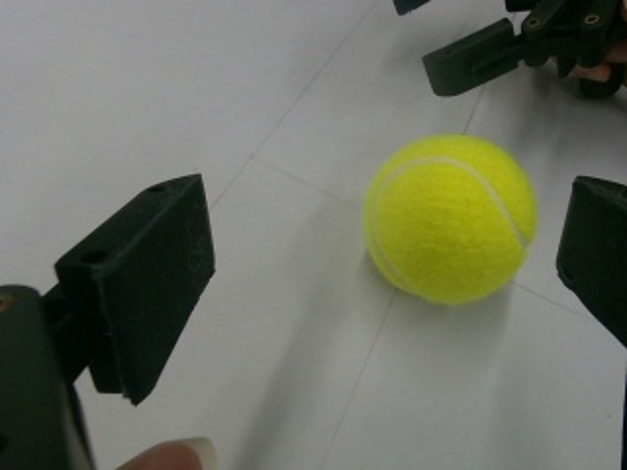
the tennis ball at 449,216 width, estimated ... 2.4 inches.
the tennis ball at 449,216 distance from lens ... 5.6 inches.
